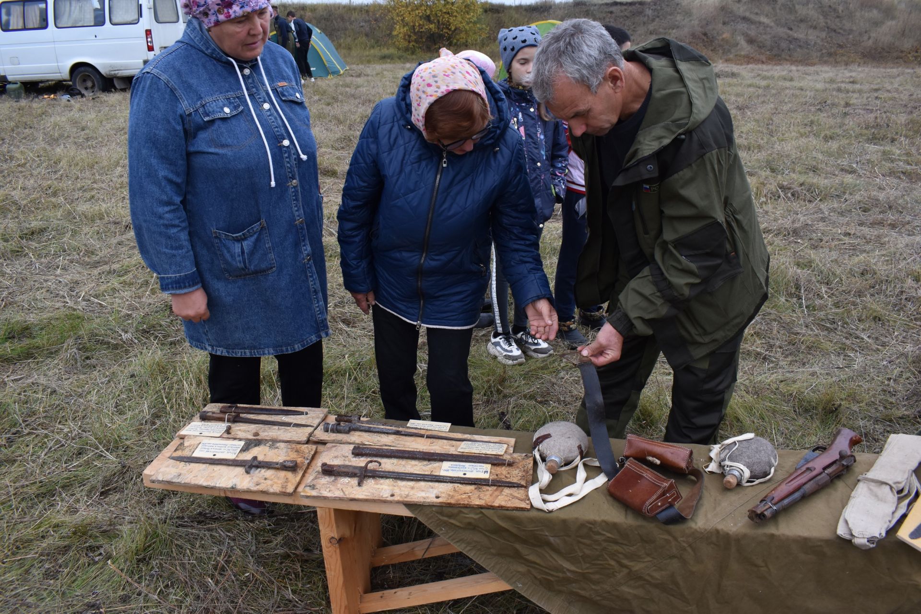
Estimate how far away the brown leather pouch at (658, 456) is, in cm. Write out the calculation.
Opposite edges: (624, 446), (692, 463)
Real span ≈ 21.3 cm
Span in pixels = √((692 - 624)² + (463 - 446)²) = 70 px
Focal length ≈ 630 px
Distance from the camera = focal length · real span / span in pixels = 630 · 21.3 / 70 = 191.7 cm
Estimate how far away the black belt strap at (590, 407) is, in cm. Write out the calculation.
Opposite edges: (575, 350), (616, 474)
Real span ≈ 40.7 cm
Span in pixels = √((616 - 575)² + (474 - 350)²) = 131 px
Distance from the camera = focal length · real span / span in pixels = 630 · 40.7 / 131 = 195.7 cm
